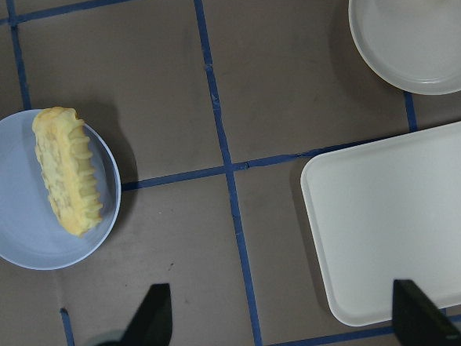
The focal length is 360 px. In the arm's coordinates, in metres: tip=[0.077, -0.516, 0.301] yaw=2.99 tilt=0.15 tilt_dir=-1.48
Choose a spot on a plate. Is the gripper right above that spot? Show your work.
Plate: pixel (34, 240)
Going straight down, the gripper lands at: (271, 210)
Offset right in the image ≈ -0.310 m
Offset up in the image ≈ -0.034 m
Image right, in the arm's axes = (cos(yaw), sin(yaw)) = (cos(2.99), sin(2.99)) = (-0.989, 0.151)
Image up, in the arm's axes = (-sin(yaw), cos(yaw)) = (-0.151, -0.989)
Move = offset right × image right + offset up × image up = -0.310 × (-0.989, 0.151) + (-0.034) × (-0.151, -0.989) = (0.312, -0.013) m
Goal = tip + move = (0.077, -0.516) + (0.312, -0.013) = (0.389, -0.529) m
Length of the move = √(0.312² + (-0.013)²) = 0.312 m
Lined up (within 0.02 m)? 0.312 ≥ 0.02, so no
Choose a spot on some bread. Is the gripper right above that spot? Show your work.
Bread: pixel (63, 153)
Going straight down, the gripper lands at: (271, 210)
Offset right in the image ≈ -0.232 m
Offset up in the image ≈ 0.075 m
Image right, in the arm's axes = (cos(yaw), sin(yaw)) = (cos(2.99), sin(2.99)) = (-0.989, 0.151)
Image up, in the arm's axes = (-sin(yaw), cos(yaw)) = (-0.151, -0.989)
Move = offset right × image right + offset up × image up = -0.232 × (-0.989, 0.151) + 0.075 × (-0.151, -0.989) = (0.218, -0.109) m
Goal = tip + move = (0.077, -0.516) + (0.218, -0.109) = (0.295, -0.625) m
Length of the move = √(0.218² + (-0.109)²) = 0.244 m
Lined up (within 0.02 m)? 0.244 ≥ 0.02, so no
